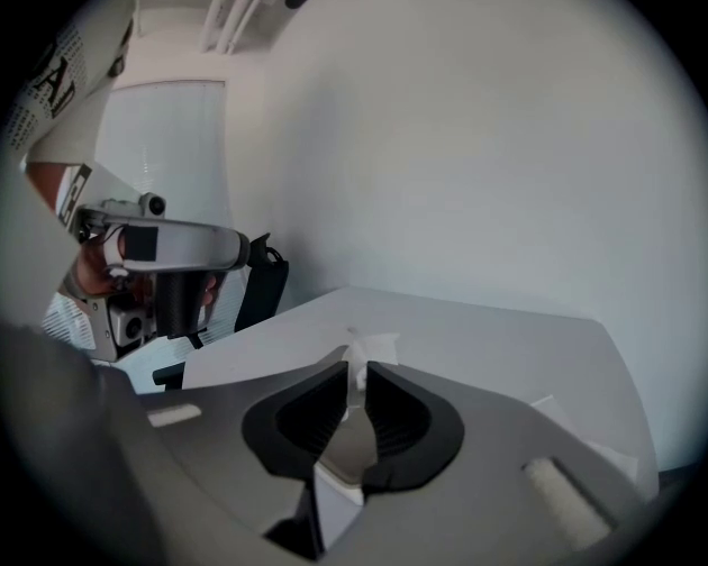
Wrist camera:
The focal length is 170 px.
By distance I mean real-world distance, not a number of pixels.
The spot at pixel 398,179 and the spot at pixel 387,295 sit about 34.5cm from each other.
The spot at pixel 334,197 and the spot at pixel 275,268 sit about 40.2cm from each other.
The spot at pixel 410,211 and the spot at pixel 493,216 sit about 20.3cm from each other.
